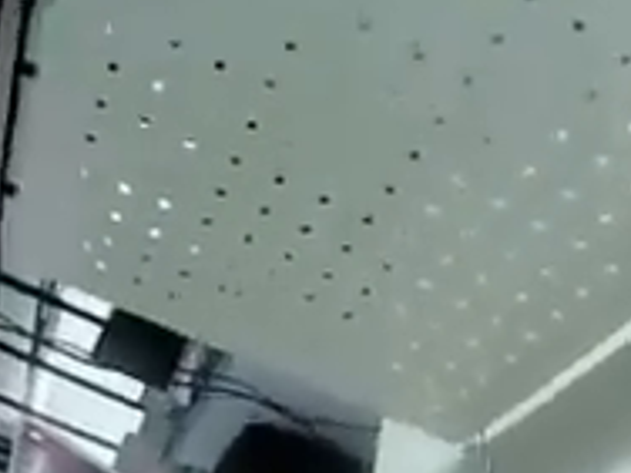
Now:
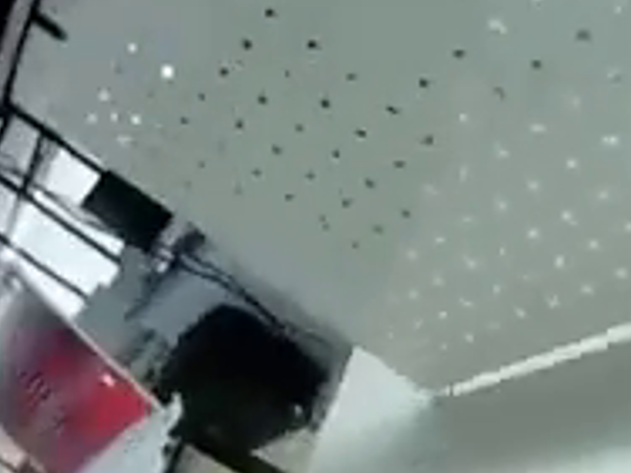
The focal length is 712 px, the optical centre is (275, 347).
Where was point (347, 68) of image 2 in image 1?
[288, 139]
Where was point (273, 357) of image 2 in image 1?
[315, 462]
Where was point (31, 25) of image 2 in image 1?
[3, 193]
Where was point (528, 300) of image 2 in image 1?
[529, 321]
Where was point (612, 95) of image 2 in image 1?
[546, 90]
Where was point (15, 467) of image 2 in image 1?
out of view
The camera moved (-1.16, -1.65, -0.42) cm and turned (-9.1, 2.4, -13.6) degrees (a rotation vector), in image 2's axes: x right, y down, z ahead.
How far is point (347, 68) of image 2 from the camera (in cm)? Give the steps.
Same point in image 1: (288, 139)
Lens distortion: too large to triangulate
Depth by eye ≈ 33.0 cm
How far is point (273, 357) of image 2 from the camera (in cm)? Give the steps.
Same point in image 1: (315, 462)
Lens distortion: small
Corrected for the turn = (315, 462) rotated by (9.1, -2.4, 13.6) degrees = (271, 351)
Disparity in y = 351 − 357 = -6 px, too small to triangulate
Depth by eye ≈ 286.6 cm
